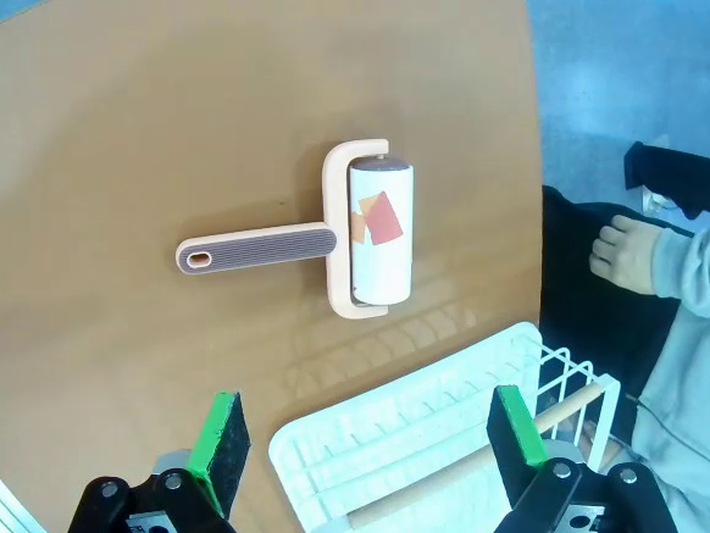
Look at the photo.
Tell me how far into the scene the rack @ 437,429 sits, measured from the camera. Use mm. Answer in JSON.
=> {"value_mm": 457}
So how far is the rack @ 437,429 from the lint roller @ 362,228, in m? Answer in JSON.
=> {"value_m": 0.272}
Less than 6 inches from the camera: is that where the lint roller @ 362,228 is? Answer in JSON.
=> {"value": false}
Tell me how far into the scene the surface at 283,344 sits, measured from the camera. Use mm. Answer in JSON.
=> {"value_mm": 353}
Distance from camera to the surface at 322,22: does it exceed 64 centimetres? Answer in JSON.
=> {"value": false}
